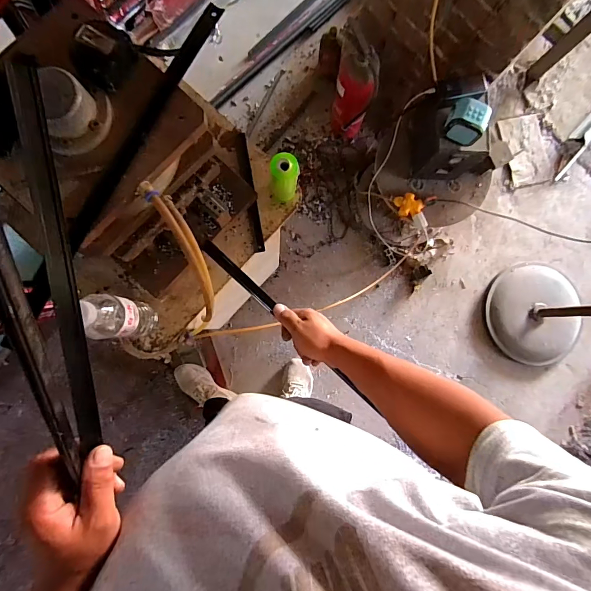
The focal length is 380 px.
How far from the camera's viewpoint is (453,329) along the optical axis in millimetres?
1570

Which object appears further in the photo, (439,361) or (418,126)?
(439,361)

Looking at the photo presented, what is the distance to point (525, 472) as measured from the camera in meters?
0.30

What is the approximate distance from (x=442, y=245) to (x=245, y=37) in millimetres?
1234

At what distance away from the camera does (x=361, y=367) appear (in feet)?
1.77

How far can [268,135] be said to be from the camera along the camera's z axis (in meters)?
1.61

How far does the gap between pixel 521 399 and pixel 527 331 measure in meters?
0.28

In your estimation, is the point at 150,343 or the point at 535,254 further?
the point at 535,254

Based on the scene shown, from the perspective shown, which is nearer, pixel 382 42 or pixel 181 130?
pixel 181 130

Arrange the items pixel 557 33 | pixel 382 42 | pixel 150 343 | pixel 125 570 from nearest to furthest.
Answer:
pixel 125 570, pixel 150 343, pixel 382 42, pixel 557 33

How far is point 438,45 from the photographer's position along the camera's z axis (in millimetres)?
1124

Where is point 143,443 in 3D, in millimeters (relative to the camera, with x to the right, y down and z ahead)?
(-590, 575, 1454)

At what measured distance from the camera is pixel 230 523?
10.87 inches

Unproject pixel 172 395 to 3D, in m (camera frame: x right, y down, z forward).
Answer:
(-0.488, 0.399, 1.496)

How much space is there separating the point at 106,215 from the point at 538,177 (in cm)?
180.6

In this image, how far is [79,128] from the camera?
40.1 cm

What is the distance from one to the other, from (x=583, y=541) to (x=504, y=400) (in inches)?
61.42

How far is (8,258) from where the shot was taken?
19.9 centimetres

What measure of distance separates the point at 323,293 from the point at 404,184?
527mm

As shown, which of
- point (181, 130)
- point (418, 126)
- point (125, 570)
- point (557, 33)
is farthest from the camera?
point (557, 33)

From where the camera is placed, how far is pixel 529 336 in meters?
1.57

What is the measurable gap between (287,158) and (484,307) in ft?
4.20

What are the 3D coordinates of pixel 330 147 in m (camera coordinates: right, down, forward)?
(0.150, -0.635, 1.605)
